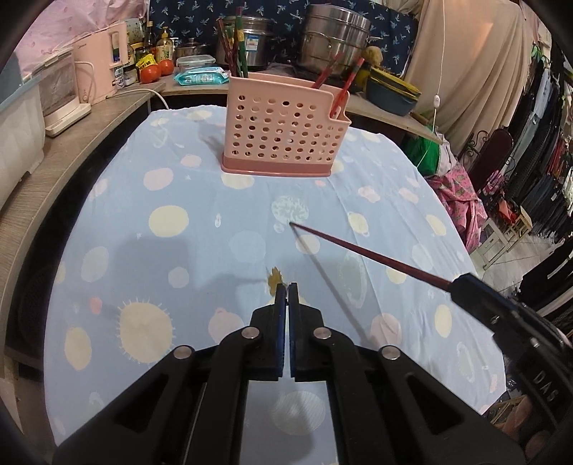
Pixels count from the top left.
further back: the pink perforated utensil holder at <283, 132> or the wipes pack at <201, 77>:
The wipes pack
the blue spotted cloth at <179, 186> depth value:
11.1 inches
depth reading for the spot at <248, 149>:
11.7 inches
nearer item, the spot at <391, 355> vs the spot at <275, 321>:
The spot at <391, 355>
distance from the blue spotted cloth at <179, 186> to the pink perforated utensil holder at <283, 132>:
6.5 inches
